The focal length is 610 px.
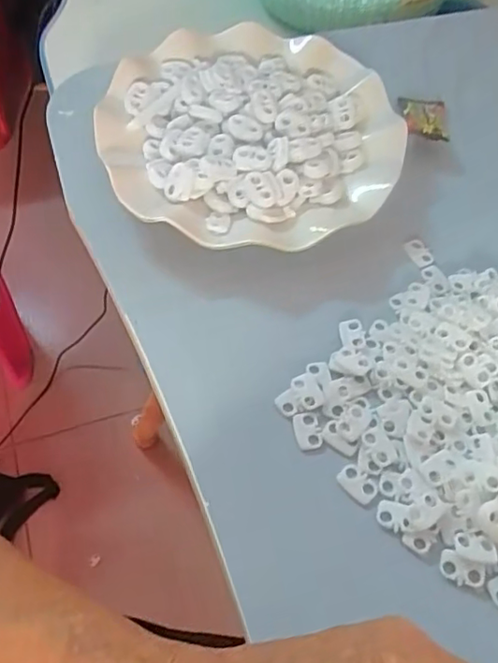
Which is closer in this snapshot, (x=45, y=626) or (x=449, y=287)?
(x=45, y=626)

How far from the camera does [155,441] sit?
40.84 inches

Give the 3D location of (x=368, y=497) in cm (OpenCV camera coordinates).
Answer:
(5.4, 7.5, 27.6)

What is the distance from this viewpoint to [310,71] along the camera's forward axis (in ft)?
1.269

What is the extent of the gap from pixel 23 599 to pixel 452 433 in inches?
7.82

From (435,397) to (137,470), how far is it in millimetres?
816

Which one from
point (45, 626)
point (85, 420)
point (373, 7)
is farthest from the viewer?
point (85, 420)

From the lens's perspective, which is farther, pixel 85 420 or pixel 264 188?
pixel 85 420

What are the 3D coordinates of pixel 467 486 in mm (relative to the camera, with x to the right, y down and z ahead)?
(96, 68, 272)

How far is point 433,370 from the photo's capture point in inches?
11.90

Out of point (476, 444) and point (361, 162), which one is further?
point (361, 162)

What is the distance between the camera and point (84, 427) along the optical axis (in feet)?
3.491

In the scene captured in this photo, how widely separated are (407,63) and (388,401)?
267 mm

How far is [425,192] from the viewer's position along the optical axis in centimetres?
37.0

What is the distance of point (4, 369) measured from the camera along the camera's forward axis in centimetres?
111.4

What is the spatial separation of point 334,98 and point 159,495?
0.807 meters

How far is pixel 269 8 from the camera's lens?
0.550m

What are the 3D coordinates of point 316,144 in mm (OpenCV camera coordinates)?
(39, -108, 345)

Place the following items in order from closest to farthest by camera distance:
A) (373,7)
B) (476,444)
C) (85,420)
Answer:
(476,444)
(373,7)
(85,420)

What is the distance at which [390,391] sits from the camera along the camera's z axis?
0.301 metres

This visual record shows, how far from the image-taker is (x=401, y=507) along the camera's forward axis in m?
0.272

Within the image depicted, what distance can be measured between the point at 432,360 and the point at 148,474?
80.9cm

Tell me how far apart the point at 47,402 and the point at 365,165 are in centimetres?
88.1
